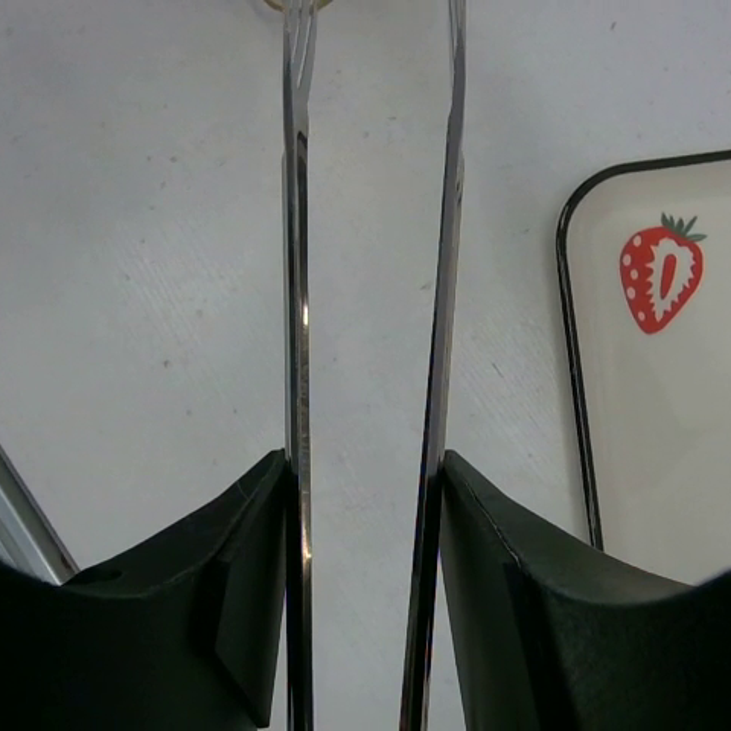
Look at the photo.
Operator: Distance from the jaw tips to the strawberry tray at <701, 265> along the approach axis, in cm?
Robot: It's 18 centimeters.
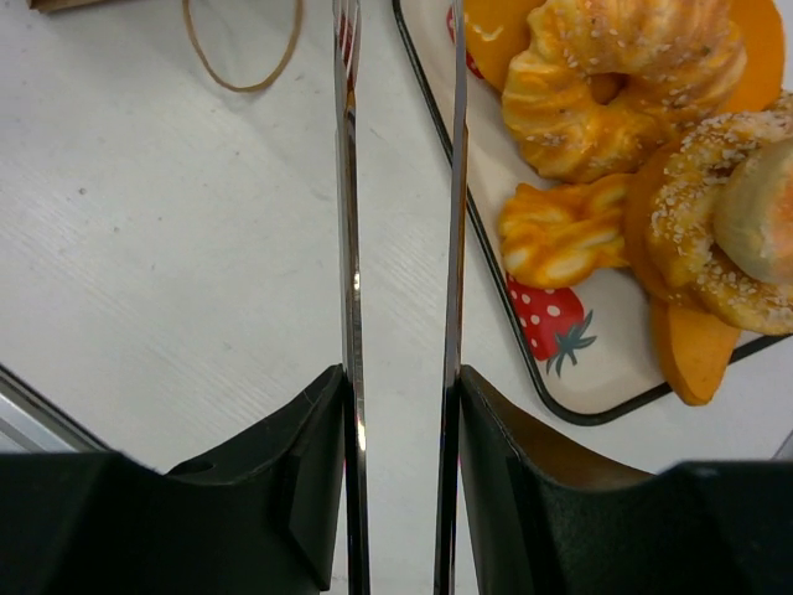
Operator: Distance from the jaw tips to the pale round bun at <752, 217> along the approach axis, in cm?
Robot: It's 7 centimeters.
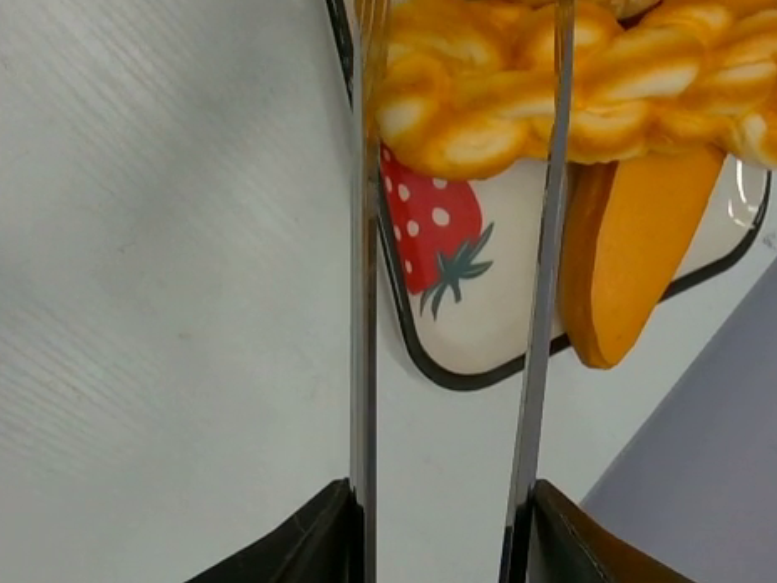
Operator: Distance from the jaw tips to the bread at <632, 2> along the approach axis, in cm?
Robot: It's 21 centimeters.
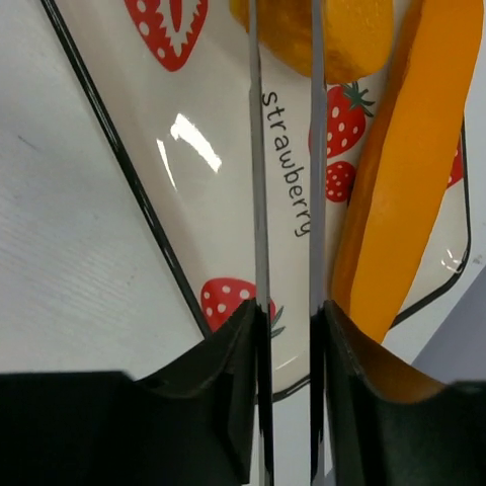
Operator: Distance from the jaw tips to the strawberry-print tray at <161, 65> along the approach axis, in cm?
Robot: It's 14 centimeters.
